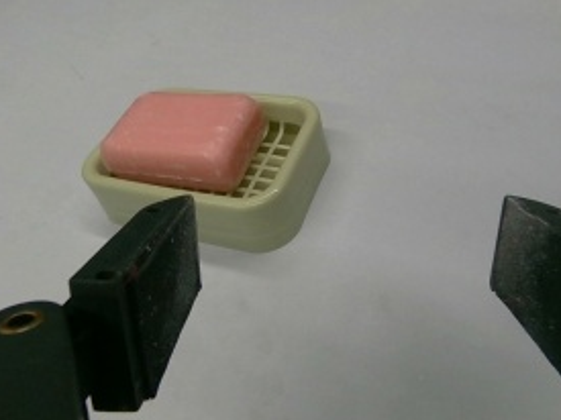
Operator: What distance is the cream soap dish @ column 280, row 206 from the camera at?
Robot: approx. 0.21 m
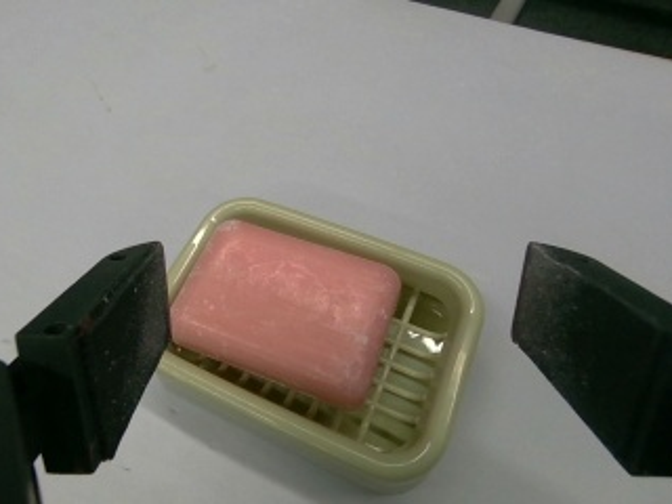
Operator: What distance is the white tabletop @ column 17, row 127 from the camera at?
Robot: approx. 0.27 m
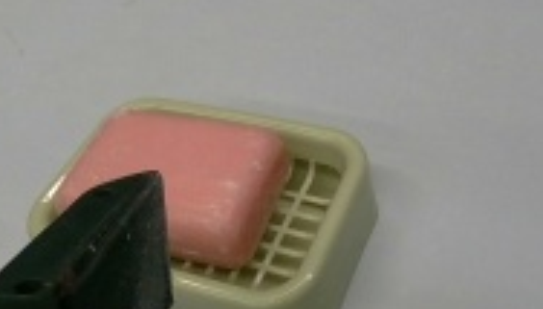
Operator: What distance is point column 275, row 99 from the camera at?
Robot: approx. 0.32 m
